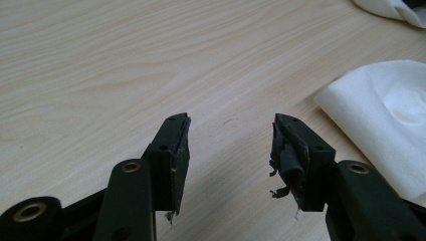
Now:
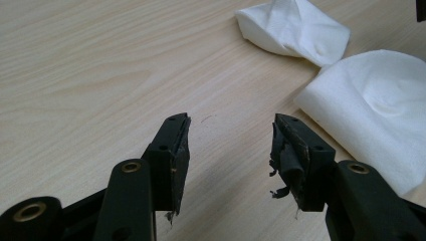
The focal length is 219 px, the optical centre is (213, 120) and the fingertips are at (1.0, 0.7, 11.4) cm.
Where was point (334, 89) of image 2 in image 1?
[354, 91]
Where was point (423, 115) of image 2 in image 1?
out of view
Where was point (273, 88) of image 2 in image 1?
[293, 93]
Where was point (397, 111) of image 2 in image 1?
[417, 122]
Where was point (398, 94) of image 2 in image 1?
[420, 106]
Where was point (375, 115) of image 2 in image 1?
[393, 120]
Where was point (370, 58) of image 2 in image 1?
[395, 67]
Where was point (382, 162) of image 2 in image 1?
[395, 164]
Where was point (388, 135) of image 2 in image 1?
[404, 139]
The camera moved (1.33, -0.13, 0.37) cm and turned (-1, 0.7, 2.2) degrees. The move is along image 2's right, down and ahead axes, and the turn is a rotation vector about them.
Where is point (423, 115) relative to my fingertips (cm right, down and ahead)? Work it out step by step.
Same point in image 1: out of view, so can't triangulate
Depth by eye ≈ 15.1 cm
Right of the camera ≈ 14.7 cm
Down from the camera ≈ -0.3 cm
Offset = (right, down, depth) − fingertips = (14.7, -0.3, 15.1) − (1.0, 0.7, 11.4) = (13.7, -1.0, 3.7) cm
Is that point where the fingertips would close? no
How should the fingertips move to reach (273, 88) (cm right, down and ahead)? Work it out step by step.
Same point in image 1: (293, 93)
Lens distortion: small
With the camera's turn undone = (293, 93) rotated by (1, -0.7, -2.2) degrees = (289, 86)
Shift in x = 289 − 273 = 16 px
Pixels from centre = 289 − 213 = 76 px
Depth = (focal length × move right − pixels from centre × move ahead) ÷ shift = (219 × 1.33 − 76 × 0.37) ÷ 16 = (291.27 − 28.12) ÷ 16 = 263.15 ÷ 16 = 16.4 cm
Right of the camera = (x − centre x) × depth ÷ focal length = (273 − 213) × 16.4 ÷ 219 = 4.5 cm
Down from the camera = (y − centre y) × depth ÷ focal length = (88 − 120) × 16.4 ÷ 219 = -2.4 cm
Offset = (right, down, depth) − fingertips = (4.5, -2.4, 16.4) − (1.0, 0.7, 11.4) = (3.5, -3.1, 5.0) cm
Is that point where the fingertips would close? no
